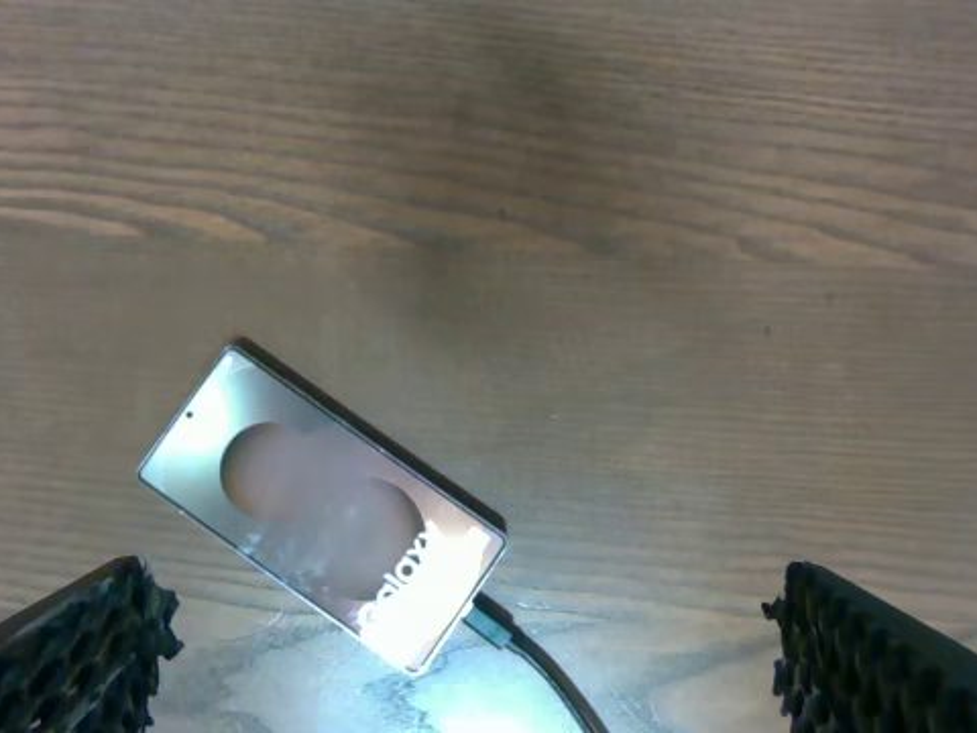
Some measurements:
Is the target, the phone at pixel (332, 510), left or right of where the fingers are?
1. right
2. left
2
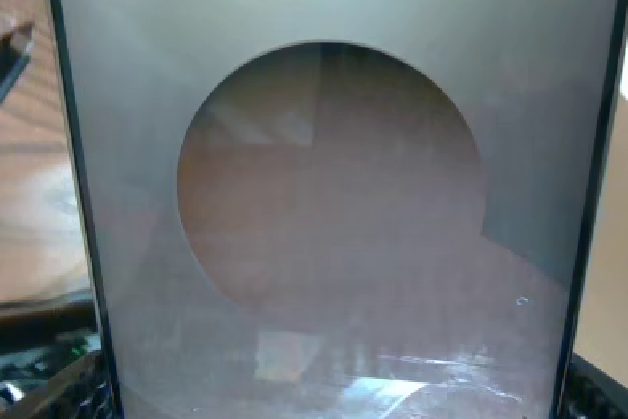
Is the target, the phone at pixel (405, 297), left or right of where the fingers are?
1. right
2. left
1
